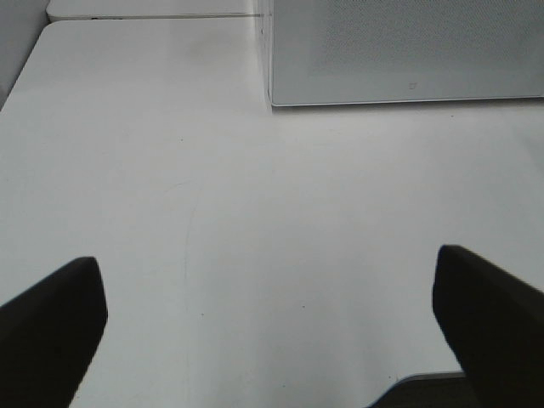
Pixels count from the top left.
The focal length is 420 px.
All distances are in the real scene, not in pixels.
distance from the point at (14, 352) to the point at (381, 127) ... 0.502 m.
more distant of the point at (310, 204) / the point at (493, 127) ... The point at (493, 127).
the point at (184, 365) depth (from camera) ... 0.351 m.
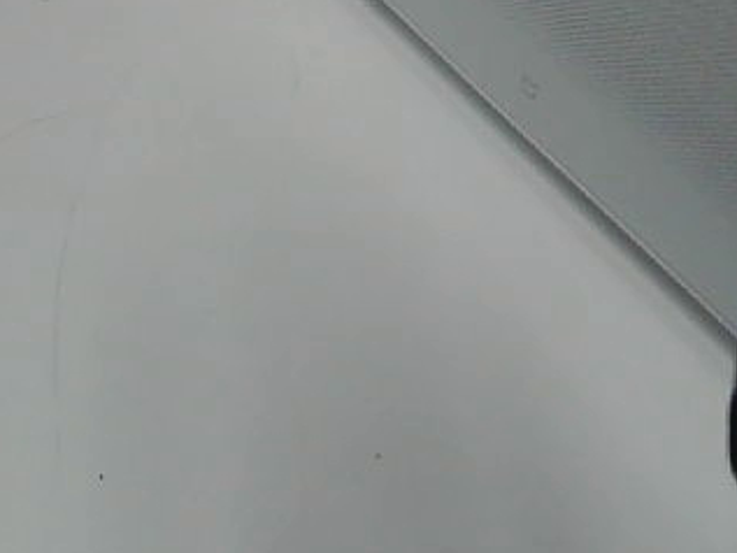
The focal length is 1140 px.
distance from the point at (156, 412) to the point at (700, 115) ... 0.205 m.
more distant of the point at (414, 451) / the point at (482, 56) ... The point at (482, 56).
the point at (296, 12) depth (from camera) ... 0.503 m.
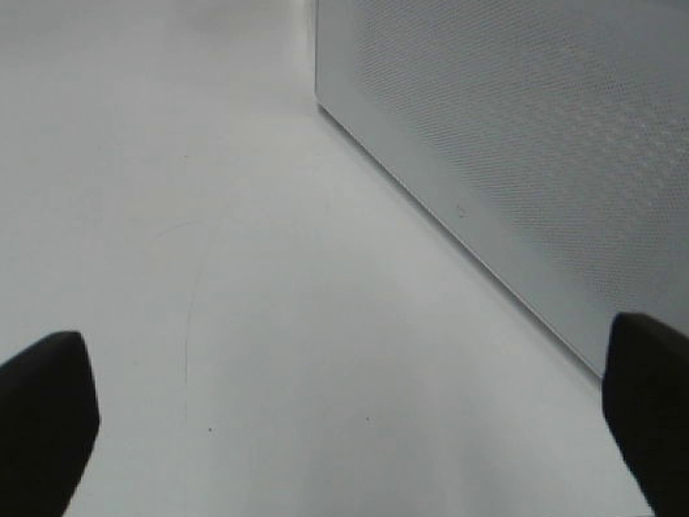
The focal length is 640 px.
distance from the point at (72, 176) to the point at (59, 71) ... 0.140 m.
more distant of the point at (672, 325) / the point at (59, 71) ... The point at (59, 71).
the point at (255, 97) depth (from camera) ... 0.572 m.
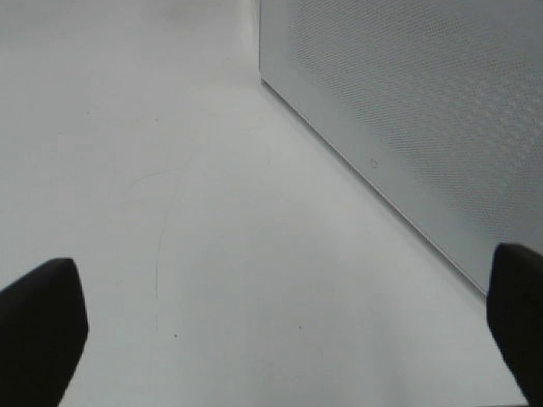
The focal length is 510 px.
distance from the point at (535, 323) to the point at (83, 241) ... 0.391 m.
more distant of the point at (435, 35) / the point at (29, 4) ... The point at (29, 4).
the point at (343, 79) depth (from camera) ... 0.428 m.
